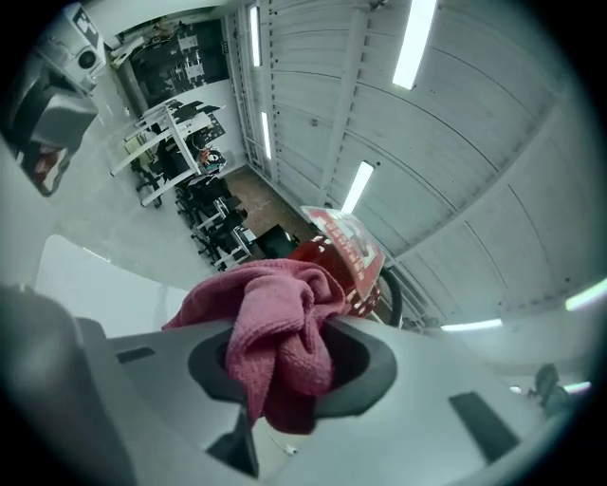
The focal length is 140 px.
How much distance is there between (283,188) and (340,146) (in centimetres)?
276.6

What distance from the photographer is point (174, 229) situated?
2037 mm

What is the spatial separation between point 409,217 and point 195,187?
182.94 inches

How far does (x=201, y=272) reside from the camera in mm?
2120

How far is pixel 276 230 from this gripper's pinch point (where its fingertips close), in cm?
355.8

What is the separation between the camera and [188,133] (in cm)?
100.3

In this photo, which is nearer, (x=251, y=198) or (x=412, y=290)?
(x=412, y=290)

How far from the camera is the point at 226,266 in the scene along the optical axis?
346.8 centimetres

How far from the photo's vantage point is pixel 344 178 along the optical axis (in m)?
2.615

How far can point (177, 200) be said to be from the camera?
287.6 cm

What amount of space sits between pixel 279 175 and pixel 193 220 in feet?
9.940

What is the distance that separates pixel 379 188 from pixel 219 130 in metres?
2.394

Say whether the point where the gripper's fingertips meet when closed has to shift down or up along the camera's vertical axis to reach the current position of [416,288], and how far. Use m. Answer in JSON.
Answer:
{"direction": "down", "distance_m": 0.850}

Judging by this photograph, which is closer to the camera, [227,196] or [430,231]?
[430,231]

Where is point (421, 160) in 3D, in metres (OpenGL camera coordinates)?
(1.541, 1.030, -1.358)

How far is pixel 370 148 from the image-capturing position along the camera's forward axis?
183.0 cm

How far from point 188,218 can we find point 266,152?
2791 millimetres

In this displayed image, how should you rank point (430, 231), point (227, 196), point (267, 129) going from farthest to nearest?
point (227, 196) → point (267, 129) → point (430, 231)

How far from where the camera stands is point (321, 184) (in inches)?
119.58

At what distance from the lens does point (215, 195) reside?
135.03 inches

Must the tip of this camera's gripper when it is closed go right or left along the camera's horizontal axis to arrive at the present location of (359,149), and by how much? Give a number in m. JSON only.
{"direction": "right", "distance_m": 0.957}

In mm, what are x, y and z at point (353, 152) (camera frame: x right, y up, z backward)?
(885, 1504, -2106)

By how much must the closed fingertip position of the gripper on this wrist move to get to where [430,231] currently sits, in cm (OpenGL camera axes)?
(200.5, 21.5, -165.9)

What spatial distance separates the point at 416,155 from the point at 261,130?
421.5 cm

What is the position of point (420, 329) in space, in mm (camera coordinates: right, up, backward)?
(2889, -2127, -2519)

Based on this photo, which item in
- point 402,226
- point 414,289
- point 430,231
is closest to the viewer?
point 430,231

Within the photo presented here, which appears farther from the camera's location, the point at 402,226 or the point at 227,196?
the point at 227,196
